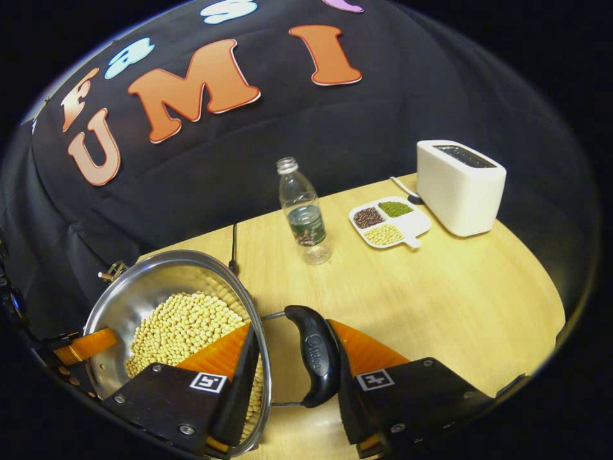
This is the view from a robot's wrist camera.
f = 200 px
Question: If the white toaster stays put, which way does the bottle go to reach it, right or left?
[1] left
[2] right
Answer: [2] right

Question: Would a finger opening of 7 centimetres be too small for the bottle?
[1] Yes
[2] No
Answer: [2] No

